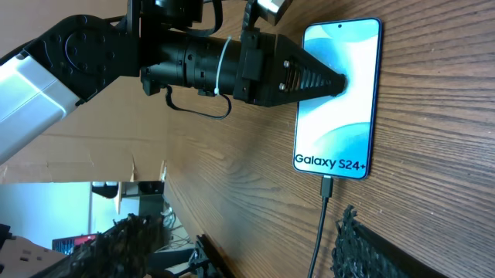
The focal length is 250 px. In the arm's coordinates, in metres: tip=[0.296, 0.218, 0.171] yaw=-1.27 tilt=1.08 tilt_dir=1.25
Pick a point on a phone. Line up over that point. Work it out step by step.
Phone: pixel (336, 118)
Spot straight below the gripper: (443, 197)
Gap right in the picture ≈ -0.086 m
Gap up in the picture ≈ 0.075 m
Picture right, in the arm's axes = (cos(yaw), sin(yaw)) = (cos(-1.27), sin(-1.27)) = (0.296, -0.955)
Picture up, in the arm's axes = (-sin(yaw), cos(yaw)) = (0.955, 0.296)
Move = gap right * picture right + gap up * picture up = -0.086 * (0.296, -0.955) + 0.075 * (0.955, 0.296) = (0.046, 0.104) m
Target = tip + move = (0.296, 0.218) + (0.046, 0.104) = (0.342, 0.322) m
Length of the move = sqrt(0.046^2 + 0.104^2) = 0.114 m
Lined up before moving (within 0.02 m)? 0.114 >= 0.02, so no
